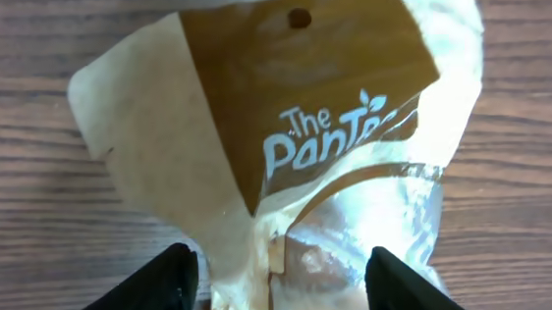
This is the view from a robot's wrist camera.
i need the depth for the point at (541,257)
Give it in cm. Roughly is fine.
The camera is 18 cm from the point at (541,257).
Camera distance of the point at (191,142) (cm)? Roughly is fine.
About 9 cm from the camera.
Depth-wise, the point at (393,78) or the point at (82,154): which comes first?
Going with the point at (393,78).
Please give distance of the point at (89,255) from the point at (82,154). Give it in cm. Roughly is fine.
4 cm or so.
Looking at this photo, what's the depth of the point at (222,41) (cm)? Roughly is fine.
Maybe 10 cm.
